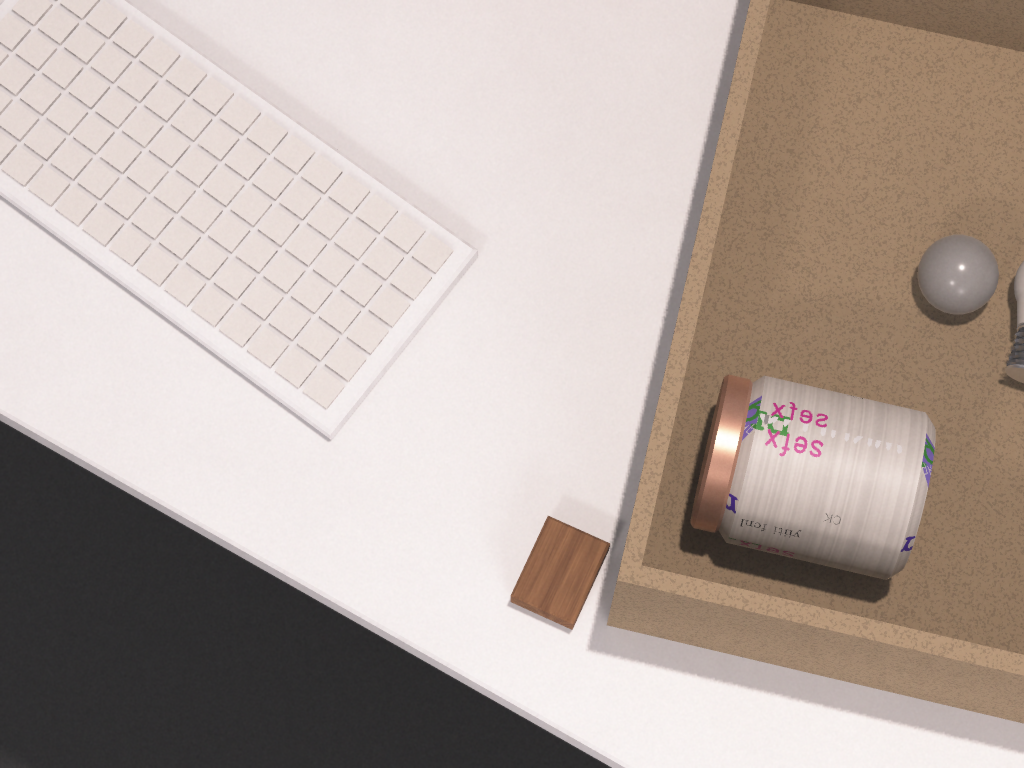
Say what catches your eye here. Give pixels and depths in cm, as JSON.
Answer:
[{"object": "ball", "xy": [958, 274], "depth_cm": 127.1}, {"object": "block", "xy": [560, 572], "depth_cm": 125.2}]

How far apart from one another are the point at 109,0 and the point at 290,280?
196 mm

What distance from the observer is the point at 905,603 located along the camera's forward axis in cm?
126.5

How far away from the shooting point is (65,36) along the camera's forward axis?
1.336m

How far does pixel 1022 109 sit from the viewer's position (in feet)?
4.401

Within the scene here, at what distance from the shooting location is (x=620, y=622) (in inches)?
49.11

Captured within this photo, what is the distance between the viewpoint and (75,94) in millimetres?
1326

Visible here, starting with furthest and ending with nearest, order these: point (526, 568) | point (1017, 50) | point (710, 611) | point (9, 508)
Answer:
point (9, 508)
point (1017, 50)
point (526, 568)
point (710, 611)

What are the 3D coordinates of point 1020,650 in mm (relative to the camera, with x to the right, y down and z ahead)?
(265, 139, 1258)

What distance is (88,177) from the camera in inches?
51.70

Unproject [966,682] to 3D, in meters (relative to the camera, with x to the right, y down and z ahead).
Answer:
(0.223, 0.147, 1.184)

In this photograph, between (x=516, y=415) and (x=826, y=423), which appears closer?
(x=826, y=423)

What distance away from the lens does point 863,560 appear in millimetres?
1211

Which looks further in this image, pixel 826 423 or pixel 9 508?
pixel 9 508

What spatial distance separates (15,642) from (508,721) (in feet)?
1.491

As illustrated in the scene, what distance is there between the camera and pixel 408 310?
129.6 cm

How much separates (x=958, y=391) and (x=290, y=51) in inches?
16.33

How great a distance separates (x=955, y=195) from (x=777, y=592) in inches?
9.66
